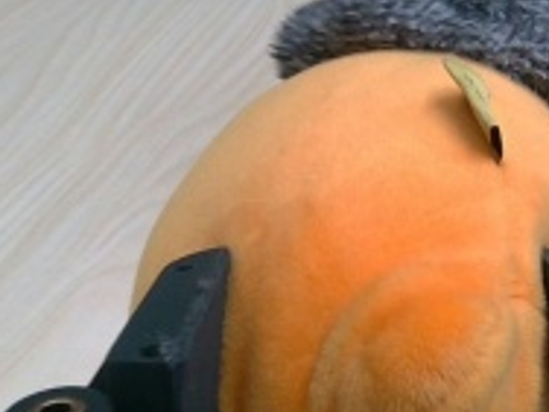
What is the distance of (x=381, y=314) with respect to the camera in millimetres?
96

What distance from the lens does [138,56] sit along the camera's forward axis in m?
0.365

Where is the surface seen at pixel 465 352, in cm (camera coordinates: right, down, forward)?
(2.4, 1.8, 7.6)

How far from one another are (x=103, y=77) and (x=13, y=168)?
3.28 inches

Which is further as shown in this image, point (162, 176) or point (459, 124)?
point (162, 176)

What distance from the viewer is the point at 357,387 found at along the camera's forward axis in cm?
8.5

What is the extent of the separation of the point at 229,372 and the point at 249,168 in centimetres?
3.2

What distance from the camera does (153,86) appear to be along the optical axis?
33.9 cm

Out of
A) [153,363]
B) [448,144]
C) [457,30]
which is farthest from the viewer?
[457,30]

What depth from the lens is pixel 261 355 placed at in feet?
0.288

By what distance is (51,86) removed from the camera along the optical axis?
33.9cm

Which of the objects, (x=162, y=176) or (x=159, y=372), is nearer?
(x=159, y=372)

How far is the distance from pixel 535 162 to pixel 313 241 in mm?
36

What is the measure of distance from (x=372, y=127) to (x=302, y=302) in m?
0.041

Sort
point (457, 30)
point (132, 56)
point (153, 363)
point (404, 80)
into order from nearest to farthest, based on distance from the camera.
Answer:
point (153, 363) → point (404, 80) → point (457, 30) → point (132, 56)

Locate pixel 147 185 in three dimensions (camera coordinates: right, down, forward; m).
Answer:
(-0.053, -0.008, 0.277)

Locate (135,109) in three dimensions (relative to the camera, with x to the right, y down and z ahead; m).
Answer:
(-0.067, -0.047, 0.322)

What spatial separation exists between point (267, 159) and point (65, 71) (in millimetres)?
279

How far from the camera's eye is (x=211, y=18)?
1.327ft

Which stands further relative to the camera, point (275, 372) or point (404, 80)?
point (404, 80)

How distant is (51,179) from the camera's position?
0.278 m

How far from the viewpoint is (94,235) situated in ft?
0.826
